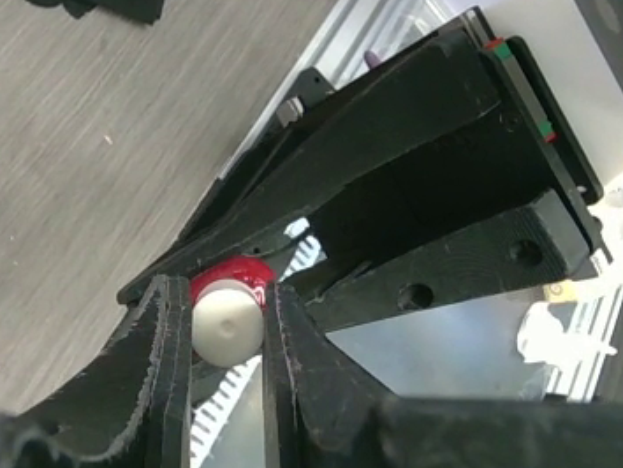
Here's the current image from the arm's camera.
| depth at pixel (379, 345) (centimeters) | 70.8 |
| sensor-to-pixel (454, 379) distance (centimeters) | 77.5 |
| lens-to-pixel (16, 238) distance (centimeters) | 49.1 |
| measured depth of pixel (312, 85) (centimeters) | 67.3 |
| camera-to-pixel (252, 0) distance (centimeters) | 64.3 |
| pixel (389, 268) distance from lens (centimeters) | 19.3 |
